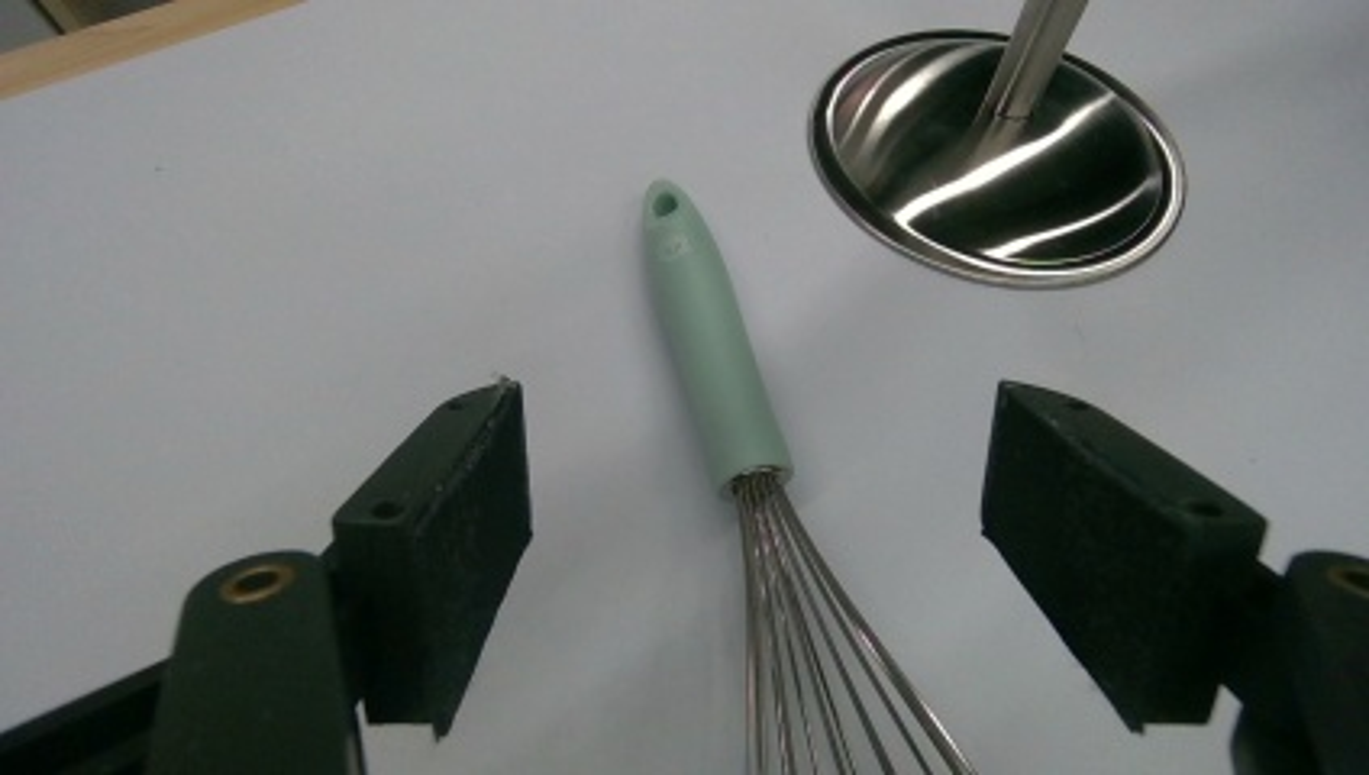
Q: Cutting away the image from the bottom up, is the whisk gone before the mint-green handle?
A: yes
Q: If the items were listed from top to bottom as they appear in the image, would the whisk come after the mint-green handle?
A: yes
